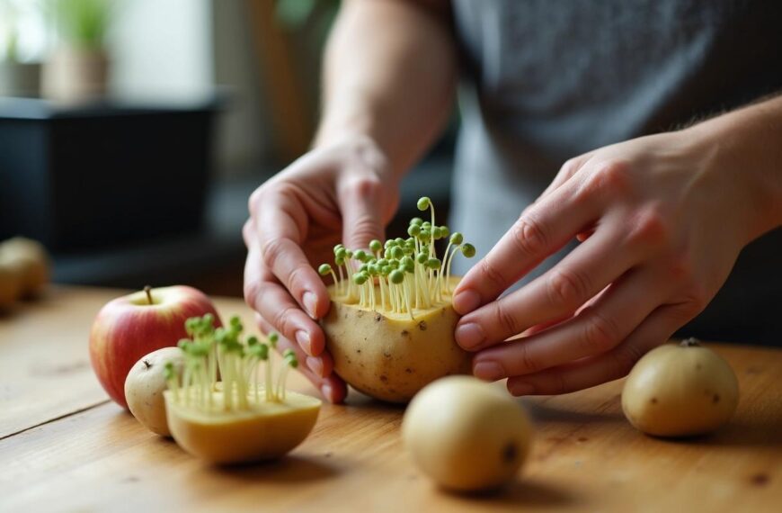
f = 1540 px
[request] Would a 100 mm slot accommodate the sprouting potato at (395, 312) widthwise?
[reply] yes
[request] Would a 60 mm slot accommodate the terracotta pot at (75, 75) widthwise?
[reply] no
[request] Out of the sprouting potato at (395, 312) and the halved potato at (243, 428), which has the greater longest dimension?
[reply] The sprouting potato, I'd say.
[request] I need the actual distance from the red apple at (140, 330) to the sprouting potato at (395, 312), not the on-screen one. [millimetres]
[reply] It comes to 158 mm.
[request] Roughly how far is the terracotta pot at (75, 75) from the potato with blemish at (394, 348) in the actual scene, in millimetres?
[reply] They're about 1179 mm apart.
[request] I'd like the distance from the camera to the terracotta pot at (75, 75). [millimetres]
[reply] Maybe 1928 mm.
